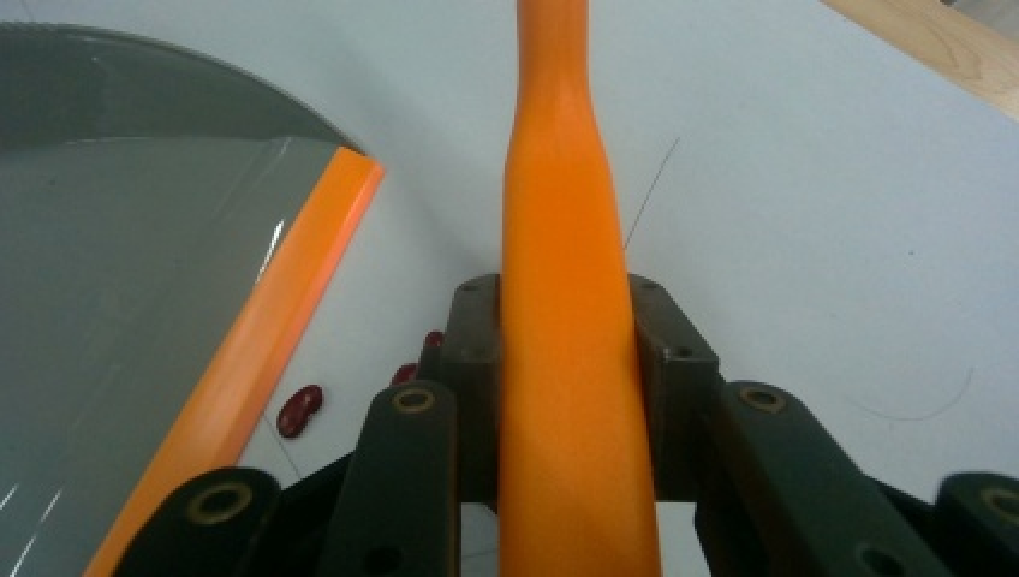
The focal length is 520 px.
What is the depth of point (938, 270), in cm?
18.0
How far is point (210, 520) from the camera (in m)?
0.054
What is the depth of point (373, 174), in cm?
17.8
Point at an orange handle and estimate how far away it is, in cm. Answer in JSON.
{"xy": [577, 530], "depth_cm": 6.9}
